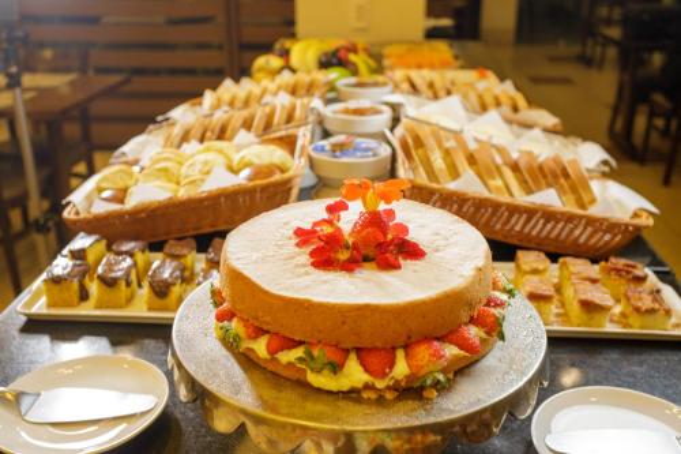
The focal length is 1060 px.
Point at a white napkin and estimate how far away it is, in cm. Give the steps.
Position in the image: (619, 199)
Edge pixels: (591, 187), (658, 210)
Size in the image = √((658 - 591)² + (210 - 187)²) = 71 px
Actual size ≈ 9.3 cm
Distance from the camera = focal length × actual size / size in the image = 1060 × 9.3 / 71 = 138.8 cm
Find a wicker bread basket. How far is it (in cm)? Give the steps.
Position in the image: (529, 217)
Edge pixels: (398, 176), (632, 239)
Size in the image = √((632 - 398)² + (239 - 176)²) = 242 px
Actual size ≈ 30.5 cm
Distance from the camera = focal length × actual size / size in the image = 1060 × 30.5 / 242 = 133.6 cm
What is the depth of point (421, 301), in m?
0.937
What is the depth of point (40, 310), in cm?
120.7
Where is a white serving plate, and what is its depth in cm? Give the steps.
Position in the image: (93, 314)
Edge pixels: (17, 310), (192, 288)
Size in the image = √((192 - 17)² + (310 - 288)²) = 176 px
Actual size ≈ 20.2 cm
Distance from the camera = focal length × actual size / size in the image = 1060 × 20.2 / 176 = 121.7 cm
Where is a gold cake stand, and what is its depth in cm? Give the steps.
Position in the image: (354, 413)
Edge pixels: (177, 389), (534, 397)
Size in the image = √((534 - 177)² + (397 - 389)²) = 357 px
Actual size ≈ 31.4 cm
Distance from the camera = focal length × actual size / size in the image = 1060 × 31.4 / 357 = 93.2 cm
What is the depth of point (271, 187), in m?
1.354
